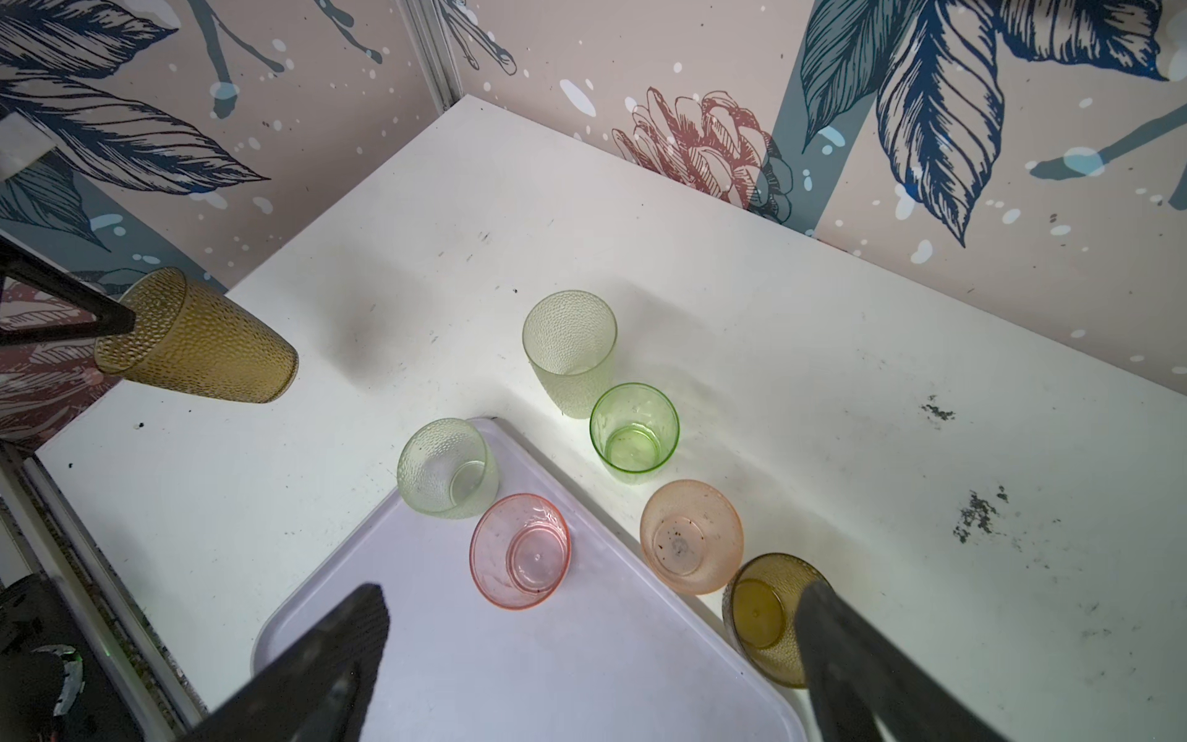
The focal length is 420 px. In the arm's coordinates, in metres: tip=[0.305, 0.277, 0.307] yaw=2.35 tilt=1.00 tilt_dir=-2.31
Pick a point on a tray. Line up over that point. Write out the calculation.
Tray: pixel (608, 663)
Where the gripper would land: (618, 618)
Error right in the picture ≈ -0.010 m
Error up in the picture ≈ -0.029 m
Picture right, in the arm's axes = (cos(yaw), sin(yaw)) = (cos(2.35), sin(2.35)) = (-0.703, 0.711)
Picture up, in the arm's axes = (-sin(yaw), cos(yaw)) = (-0.711, -0.703)
Move = error right × picture right + error up × picture up = -0.010 × (-0.703, 0.711) + (-0.029) × (-0.711, -0.703) = (0.028, 0.013) m
Goal = tip + move = (0.305, 0.277) + (0.028, 0.013) = (0.333, 0.290) m
Length of the move = √(0.028² + 0.013²) = 0.031 m
Already lined up (within 0.02 m)? 0.031 ≥ 0.02, so no
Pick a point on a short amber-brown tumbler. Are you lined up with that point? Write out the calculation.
Short amber-brown tumbler: pixel (199, 349)
Where the gripper would land: (618, 618)
Error right in the picture ≈ -0.282 m
Error up in the picture ≈ 0.153 m
Picture right, in the arm's axes = (cos(yaw), sin(yaw)) = (cos(2.35), sin(2.35)) = (-0.703, 0.711)
Picture up, in the arm's axes = (-sin(yaw), cos(yaw)) = (-0.711, -0.703)
Move = error right × picture right + error up × picture up = -0.282 × (-0.703, 0.711) + 0.153 × (-0.711, -0.703) = (0.089, -0.308) m
Goal = tip + move = (0.305, 0.277) + (0.089, -0.308) = (0.394, -0.031) m
Length of the move = √(0.089² + (-0.308)²) = 0.321 m
Lined up (within 0.02 m)? 0.321 ≥ 0.02, so no
